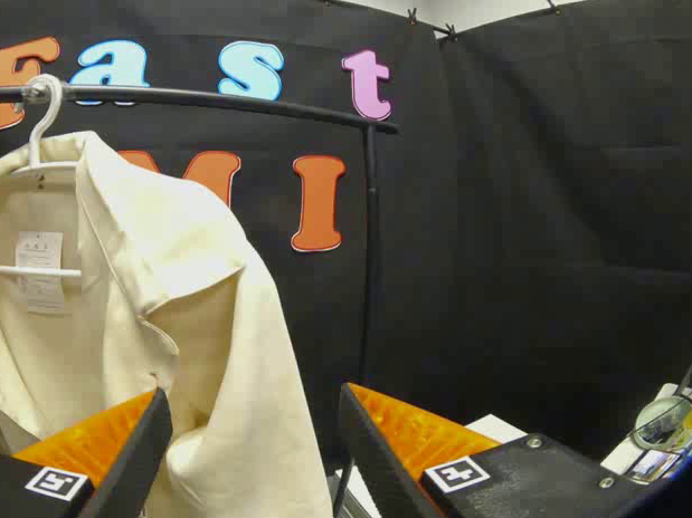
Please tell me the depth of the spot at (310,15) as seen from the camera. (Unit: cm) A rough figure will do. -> 96 cm.
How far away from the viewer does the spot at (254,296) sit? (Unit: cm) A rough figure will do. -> 21 cm.
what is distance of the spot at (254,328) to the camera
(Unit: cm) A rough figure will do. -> 21 cm.
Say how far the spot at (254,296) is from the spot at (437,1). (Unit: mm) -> 1836 mm.
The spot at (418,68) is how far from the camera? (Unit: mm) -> 1200 mm.
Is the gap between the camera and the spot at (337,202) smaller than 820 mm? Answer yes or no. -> No.
